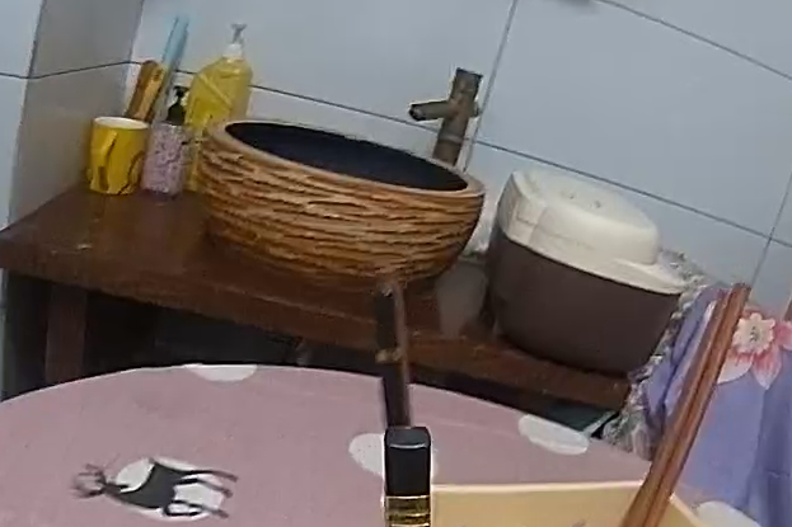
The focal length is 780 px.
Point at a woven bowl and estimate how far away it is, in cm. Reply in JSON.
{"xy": [331, 206], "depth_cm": 86.3}
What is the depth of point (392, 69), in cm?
121.0
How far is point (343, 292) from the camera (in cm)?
92.4
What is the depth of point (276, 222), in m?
0.89
